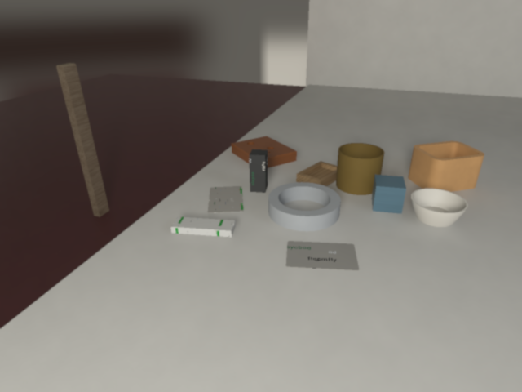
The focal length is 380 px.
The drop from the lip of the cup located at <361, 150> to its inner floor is 60 millimetres.
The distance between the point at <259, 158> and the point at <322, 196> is 114 millimetres.
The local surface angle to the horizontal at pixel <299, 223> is 90 degrees.
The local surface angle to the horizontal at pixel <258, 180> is 90 degrees.
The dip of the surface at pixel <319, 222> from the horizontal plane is 90 degrees.
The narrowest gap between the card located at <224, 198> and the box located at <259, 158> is 13 millimetres.
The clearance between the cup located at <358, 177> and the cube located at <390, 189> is 12 millimetres.
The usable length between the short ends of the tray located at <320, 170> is 60 millimetres.
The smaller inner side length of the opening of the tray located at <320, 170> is 36 millimetres.
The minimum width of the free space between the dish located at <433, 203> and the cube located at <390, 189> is 8 millimetres.
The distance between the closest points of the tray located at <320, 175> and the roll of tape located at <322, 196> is 27 millimetres.
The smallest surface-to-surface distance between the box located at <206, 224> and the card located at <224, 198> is 31 millimetres.
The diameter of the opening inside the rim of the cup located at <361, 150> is 69 millimetres.
